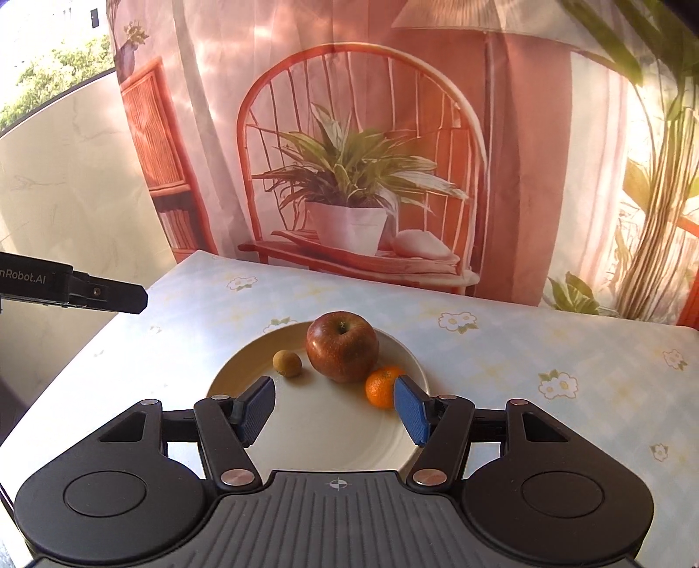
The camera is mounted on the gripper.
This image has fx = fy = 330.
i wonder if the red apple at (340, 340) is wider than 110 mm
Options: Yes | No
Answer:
No
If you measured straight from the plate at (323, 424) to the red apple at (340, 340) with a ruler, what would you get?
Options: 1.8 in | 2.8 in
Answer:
2.8 in
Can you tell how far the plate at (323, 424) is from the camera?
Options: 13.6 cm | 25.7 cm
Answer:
25.7 cm
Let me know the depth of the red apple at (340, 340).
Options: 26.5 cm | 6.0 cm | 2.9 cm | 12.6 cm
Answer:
26.5 cm
